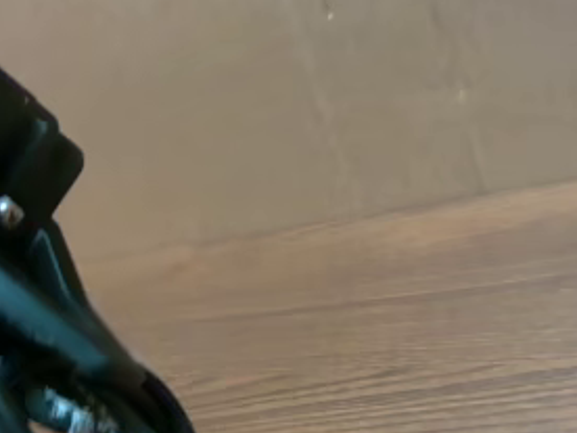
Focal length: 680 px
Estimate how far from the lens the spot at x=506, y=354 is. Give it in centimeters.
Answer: It's about 49.3 cm away.
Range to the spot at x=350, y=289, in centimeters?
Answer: Estimated at 64.6 cm.
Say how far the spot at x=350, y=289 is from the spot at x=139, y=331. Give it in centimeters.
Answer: approx 24.6 cm
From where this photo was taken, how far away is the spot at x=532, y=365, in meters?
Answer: Roughly 0.473 m.
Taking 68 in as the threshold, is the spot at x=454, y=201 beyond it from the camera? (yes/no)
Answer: No
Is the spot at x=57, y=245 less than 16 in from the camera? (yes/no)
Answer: Yes
